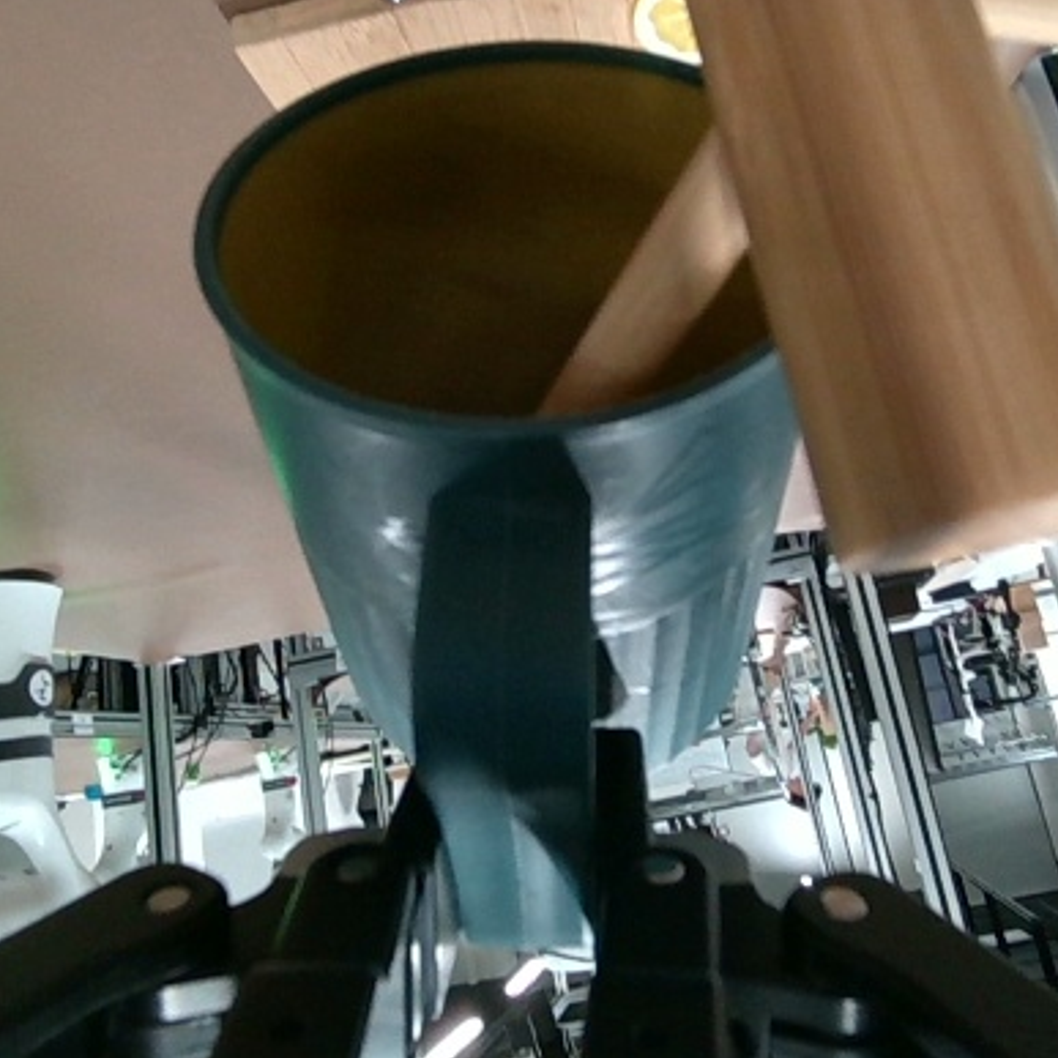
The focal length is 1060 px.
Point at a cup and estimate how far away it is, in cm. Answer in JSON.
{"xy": [512, 496], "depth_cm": 10.8}
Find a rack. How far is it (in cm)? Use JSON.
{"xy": [892, 165], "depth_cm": 8.1}
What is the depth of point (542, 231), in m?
0.17
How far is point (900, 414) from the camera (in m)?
0.08
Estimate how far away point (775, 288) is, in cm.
8.8
